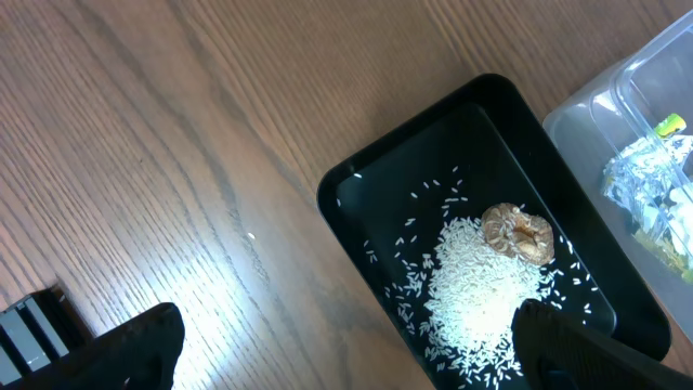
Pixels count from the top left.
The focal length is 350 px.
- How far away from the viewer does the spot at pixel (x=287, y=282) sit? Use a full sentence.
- The range from the camera to the spot at pixel (x=287, y=282) is 291 mm.
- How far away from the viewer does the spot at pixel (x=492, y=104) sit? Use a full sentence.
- The range from the camera to the spot at pixel (x=492, y=104) is 307 mm.
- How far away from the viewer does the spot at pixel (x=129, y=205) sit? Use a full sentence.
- The range from the camera to the spot at pixel (x=129, y=205) is 282 mm.
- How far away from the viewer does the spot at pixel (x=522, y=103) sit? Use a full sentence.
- The range from the camera to the spot at pixel (x=522, y=103) is 281 mm.
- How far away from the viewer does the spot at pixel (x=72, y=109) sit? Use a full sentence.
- The range from the camera to the spot at pixel (x=72, y=109) is 283 mm.
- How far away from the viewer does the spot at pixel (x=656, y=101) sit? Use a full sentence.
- The range from the camera to the spot at pixel (x=656, y=101) is 338 mm.
